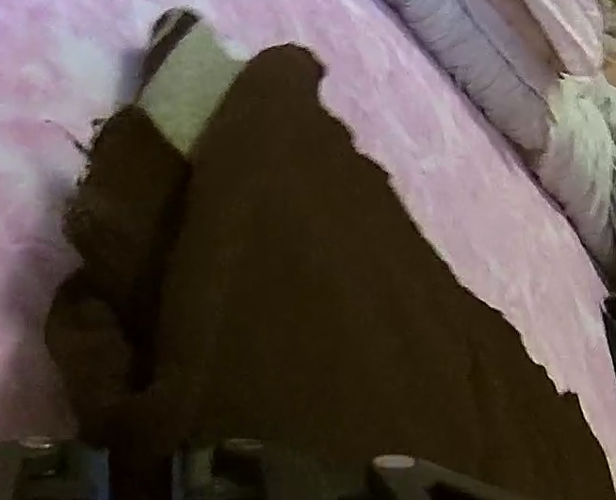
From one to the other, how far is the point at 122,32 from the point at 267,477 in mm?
238

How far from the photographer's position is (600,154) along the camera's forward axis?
3.109 ft

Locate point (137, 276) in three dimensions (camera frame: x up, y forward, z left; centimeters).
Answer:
(-0.7, 17.6, 4.3)

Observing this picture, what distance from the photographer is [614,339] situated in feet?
2.964

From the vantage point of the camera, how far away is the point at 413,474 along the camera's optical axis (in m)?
0.094

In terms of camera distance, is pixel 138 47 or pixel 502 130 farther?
pixel 502 130

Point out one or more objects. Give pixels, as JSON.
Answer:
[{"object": "dark brown folded garment", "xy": [312, 284]}]

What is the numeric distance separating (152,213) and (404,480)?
0.124 m

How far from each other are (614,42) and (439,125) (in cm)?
152.0

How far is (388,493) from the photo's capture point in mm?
88

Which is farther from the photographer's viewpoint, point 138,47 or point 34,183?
point 138,47

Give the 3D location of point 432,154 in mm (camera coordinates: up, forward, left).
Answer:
(81, 602, -111)

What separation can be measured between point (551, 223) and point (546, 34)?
0.262 metres

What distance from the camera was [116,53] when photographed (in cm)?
26.9

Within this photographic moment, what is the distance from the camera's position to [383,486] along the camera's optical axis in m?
0.090

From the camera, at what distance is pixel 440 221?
53.4 cm

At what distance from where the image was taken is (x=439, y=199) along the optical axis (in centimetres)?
56.4

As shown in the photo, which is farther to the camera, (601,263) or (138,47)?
(601,263)
